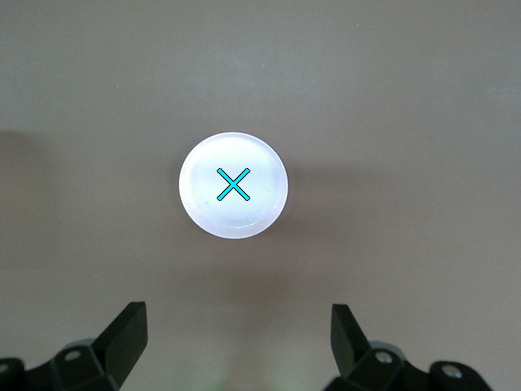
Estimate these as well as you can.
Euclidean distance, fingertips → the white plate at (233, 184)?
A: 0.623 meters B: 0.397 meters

B

